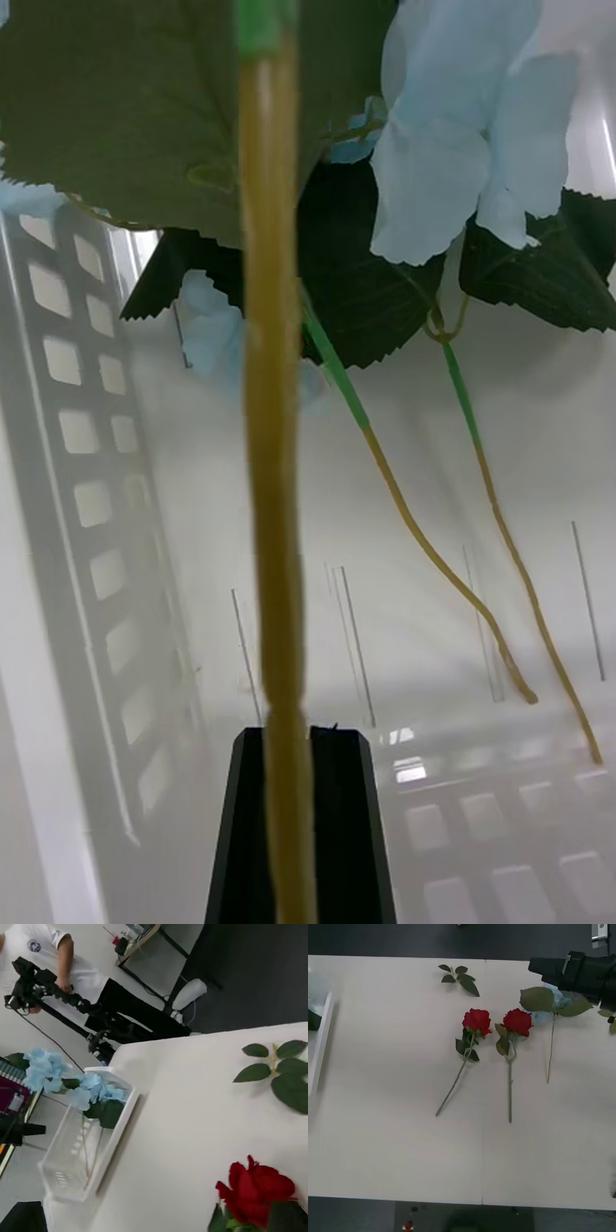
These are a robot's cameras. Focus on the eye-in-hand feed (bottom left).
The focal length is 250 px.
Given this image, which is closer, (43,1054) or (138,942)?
(43,1054)

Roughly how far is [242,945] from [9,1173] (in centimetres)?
273.2

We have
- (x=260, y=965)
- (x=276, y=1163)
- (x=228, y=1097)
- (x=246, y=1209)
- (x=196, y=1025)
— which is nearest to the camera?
(x=246, y=1209)

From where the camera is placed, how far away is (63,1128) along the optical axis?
84.6 cm

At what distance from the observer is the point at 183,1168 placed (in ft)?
1.522

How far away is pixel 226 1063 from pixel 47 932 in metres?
1.448

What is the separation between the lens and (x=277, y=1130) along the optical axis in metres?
0.354

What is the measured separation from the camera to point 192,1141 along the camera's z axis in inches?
18.84

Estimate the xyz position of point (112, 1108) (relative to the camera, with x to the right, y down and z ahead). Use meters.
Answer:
(-0.120, 0.091, 0.730)

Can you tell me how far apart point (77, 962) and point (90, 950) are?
80.4 centimetres

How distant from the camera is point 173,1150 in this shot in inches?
20.14

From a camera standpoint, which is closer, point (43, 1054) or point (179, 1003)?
point (43, 1054)

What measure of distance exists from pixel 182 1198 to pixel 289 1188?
0.682 feet

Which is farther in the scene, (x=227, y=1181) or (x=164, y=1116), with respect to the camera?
(x=164, y=1116)

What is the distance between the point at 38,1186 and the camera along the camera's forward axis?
2259 mm

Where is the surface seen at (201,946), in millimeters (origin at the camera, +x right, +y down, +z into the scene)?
(510, -1408, 2714)

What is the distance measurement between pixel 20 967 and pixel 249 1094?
38.50 inches

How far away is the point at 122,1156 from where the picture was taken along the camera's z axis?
66.0cm

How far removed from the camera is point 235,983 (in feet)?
6.312

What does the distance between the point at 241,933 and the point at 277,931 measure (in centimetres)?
45.4

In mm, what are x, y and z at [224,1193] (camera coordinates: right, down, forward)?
(82, 134, 288)

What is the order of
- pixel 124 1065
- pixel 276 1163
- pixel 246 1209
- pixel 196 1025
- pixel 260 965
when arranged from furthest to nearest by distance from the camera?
pixel 196 1025, pixel 260 965, pixel 124 1065, pixel 276 1163, pixel 246 1209

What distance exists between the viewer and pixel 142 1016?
1838 mm
